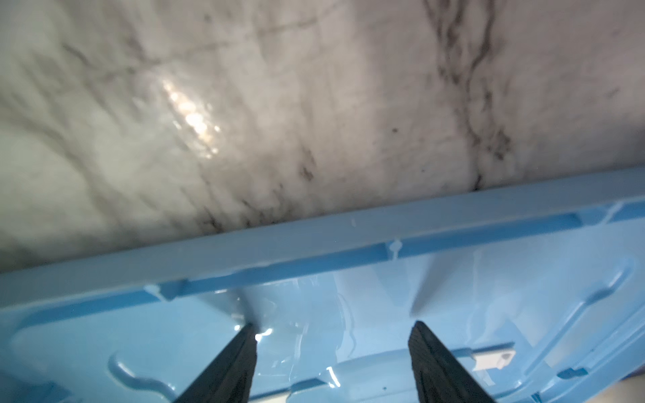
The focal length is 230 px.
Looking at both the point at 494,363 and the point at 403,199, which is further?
the point at 494,363

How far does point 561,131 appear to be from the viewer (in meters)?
0.061

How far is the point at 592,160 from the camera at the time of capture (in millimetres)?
67

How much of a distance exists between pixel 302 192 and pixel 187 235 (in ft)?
0.115

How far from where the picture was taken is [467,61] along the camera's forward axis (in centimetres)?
5.0

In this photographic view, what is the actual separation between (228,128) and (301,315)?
0.060 metres

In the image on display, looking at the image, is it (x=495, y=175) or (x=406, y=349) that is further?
(x=406, y=349)

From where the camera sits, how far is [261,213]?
0.209 feet

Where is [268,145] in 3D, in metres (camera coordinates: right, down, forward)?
(-0.015, -0.014, 0.054)

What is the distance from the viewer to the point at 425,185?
65 millimetres

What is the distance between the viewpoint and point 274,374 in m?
0.104

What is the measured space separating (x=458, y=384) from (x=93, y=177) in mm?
106

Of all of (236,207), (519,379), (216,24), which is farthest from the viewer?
(519,379)

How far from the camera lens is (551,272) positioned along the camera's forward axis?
0.080 meters

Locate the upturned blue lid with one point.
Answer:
(454,296)

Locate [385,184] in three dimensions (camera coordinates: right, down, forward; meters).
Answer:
(0.015, -0.006, 0.064)

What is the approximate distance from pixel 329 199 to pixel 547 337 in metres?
0.136

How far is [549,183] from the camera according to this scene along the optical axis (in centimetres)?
6.7
